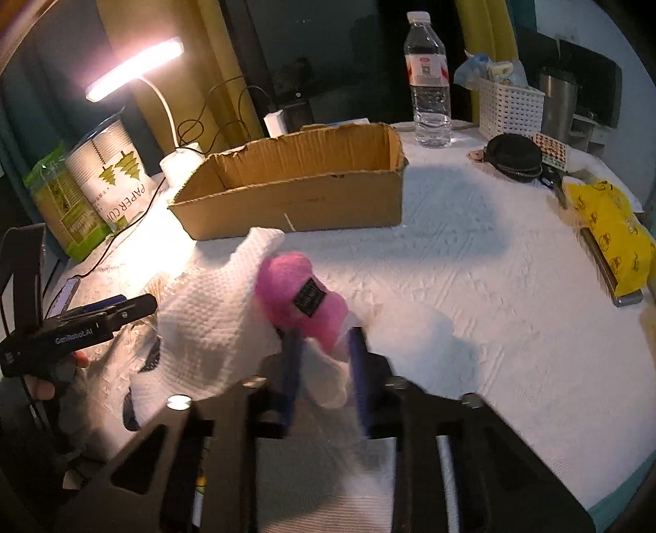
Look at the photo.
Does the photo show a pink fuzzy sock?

yep

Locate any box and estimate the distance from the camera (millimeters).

(295, 192), 217 mm

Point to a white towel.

(212, 310)

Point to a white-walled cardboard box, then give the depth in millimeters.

I can't answer that: there isn't a white-walled cardboard box in the photo.

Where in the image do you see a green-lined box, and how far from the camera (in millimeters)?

I can't find the green-lined box in this picture.

